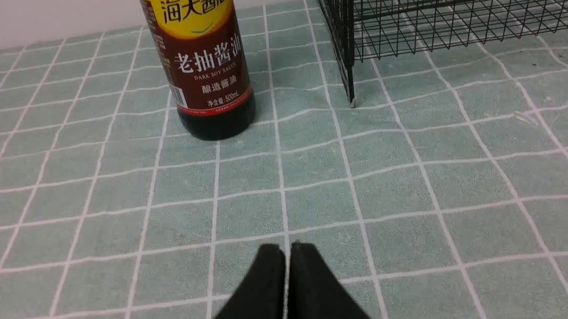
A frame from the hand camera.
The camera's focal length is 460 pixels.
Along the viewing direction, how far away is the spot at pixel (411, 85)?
about 39.5 cm

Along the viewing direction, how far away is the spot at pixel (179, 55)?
about 31.2 cm

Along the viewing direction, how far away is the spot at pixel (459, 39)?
about 43.8 cm

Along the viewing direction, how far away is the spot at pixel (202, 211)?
about 31.8 cm

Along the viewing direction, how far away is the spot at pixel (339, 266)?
about 27.4 cm

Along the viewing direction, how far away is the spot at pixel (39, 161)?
about 38.0 cm

